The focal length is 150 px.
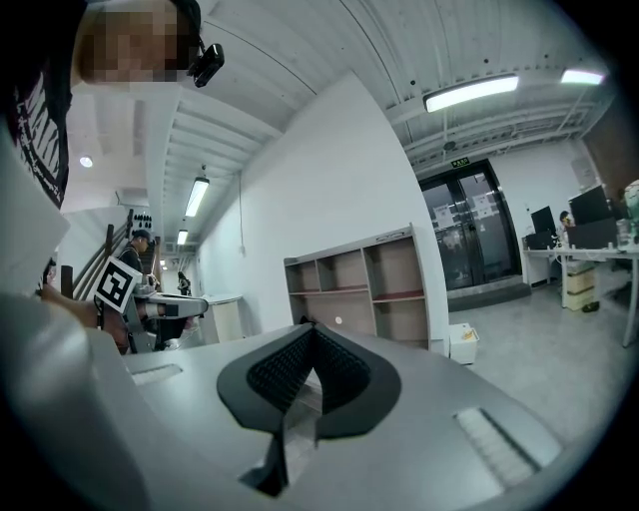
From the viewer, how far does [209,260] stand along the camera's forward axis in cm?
312.6

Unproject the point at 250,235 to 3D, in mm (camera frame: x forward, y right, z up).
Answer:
(1737, -828, 204)

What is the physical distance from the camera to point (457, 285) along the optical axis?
2.22 m

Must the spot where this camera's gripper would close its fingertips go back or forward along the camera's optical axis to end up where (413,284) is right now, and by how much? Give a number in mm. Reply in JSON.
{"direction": "forward", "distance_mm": 584}

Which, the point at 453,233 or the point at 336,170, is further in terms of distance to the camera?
the point at 453,233

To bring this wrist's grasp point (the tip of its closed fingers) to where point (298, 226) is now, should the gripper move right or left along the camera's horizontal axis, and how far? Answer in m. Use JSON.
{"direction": "left", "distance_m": 0.157}

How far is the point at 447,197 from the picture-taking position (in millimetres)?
2459

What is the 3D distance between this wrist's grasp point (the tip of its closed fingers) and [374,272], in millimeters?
778

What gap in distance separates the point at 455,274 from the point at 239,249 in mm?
3725

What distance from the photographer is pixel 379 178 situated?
79.5 centimetres

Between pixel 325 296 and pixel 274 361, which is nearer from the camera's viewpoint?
pixel 274 361

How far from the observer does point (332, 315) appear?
3.267ft

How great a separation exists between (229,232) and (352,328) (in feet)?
7.47

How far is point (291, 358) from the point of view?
0.08 meters

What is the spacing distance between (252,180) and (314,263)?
148.5cm

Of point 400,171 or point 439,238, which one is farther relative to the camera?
point 439,238

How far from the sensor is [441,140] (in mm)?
1568

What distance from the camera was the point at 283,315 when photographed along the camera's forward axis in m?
1.34

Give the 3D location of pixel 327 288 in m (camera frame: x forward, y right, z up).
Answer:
(0.942, 0.062, -0.237)

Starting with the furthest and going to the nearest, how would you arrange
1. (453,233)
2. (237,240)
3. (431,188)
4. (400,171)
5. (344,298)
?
1. (431,188)
2. (453,233)
3. (237,240)
4. (344,298)
5. (400,171)

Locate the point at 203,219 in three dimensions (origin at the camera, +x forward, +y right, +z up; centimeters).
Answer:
(318.1, -286.0, 81.5)

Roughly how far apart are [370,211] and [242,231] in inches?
66.72

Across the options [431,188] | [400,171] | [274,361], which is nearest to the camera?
[274,361]

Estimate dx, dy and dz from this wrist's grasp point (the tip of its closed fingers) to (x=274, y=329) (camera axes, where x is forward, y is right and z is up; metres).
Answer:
(1.339, -0.455, -0.766)

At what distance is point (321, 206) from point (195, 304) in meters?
0.97

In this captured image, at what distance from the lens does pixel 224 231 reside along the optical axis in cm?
238.6

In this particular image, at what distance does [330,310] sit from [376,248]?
532 millimetres
